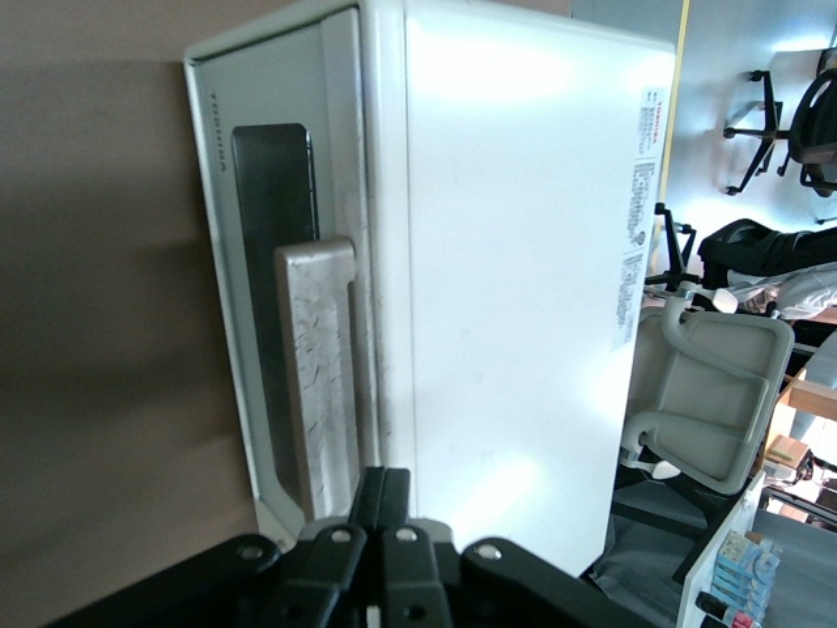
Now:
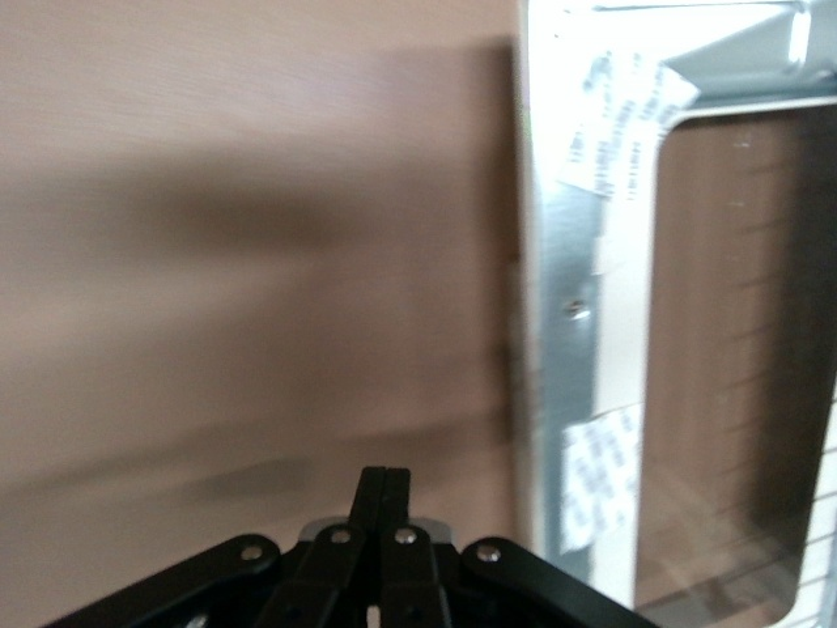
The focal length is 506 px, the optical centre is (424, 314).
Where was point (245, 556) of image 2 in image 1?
on the gripper
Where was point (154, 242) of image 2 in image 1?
out of view
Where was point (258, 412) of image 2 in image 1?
out of view
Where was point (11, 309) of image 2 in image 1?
out of view
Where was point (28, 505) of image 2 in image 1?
out of view
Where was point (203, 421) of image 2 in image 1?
out of view
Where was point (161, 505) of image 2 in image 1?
out of view
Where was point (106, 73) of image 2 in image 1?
out of view
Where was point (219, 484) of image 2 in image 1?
out of view
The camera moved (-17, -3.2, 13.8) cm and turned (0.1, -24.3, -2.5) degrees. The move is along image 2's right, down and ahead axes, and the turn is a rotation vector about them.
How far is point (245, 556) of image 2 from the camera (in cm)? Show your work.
Same point in image 1: it moves with the camera, so can't triangulate
Estimated depth ≈ 10.0 cm
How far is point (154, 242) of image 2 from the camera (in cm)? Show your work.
Same point in image 1: out of view, so can't triangulate
Estimated depth ≈ 14.4 cm
